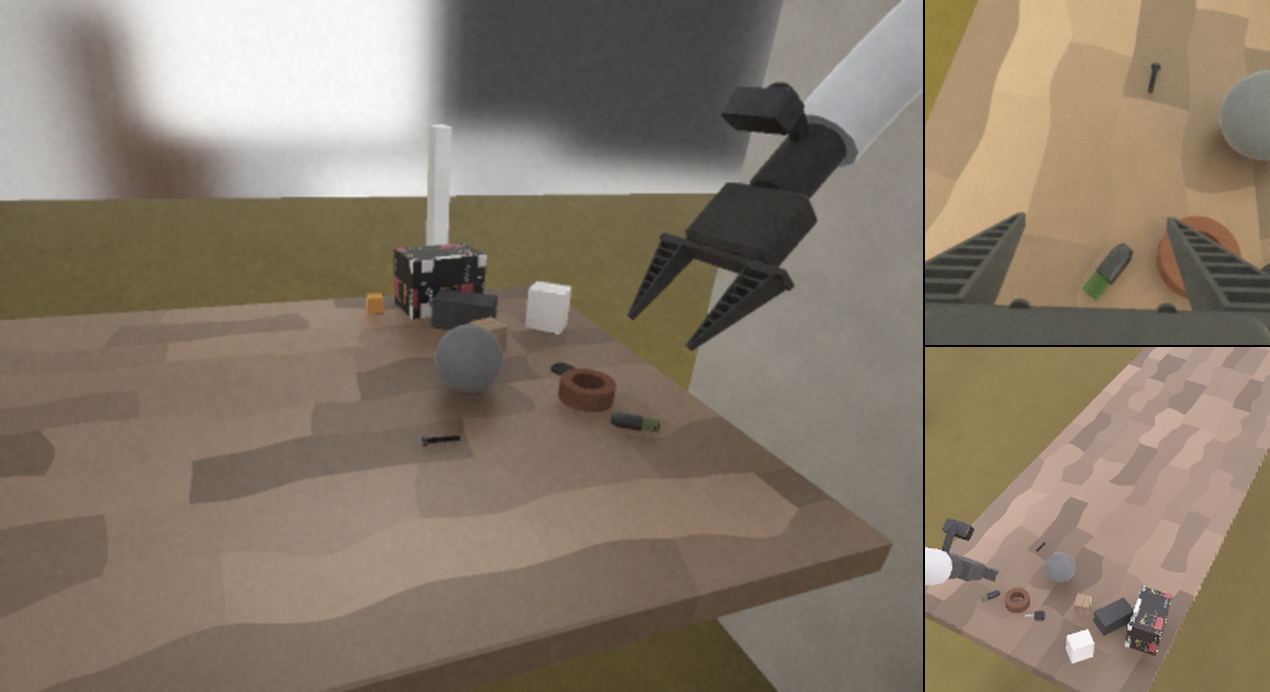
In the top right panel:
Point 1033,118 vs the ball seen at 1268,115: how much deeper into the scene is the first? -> Around 7.0 cm deeper.
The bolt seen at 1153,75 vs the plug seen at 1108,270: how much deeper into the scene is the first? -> Around 8.3 cm deeper.
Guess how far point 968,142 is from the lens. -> The depth is 29.6 cm.
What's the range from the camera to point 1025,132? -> 30.1 cm, roughly.
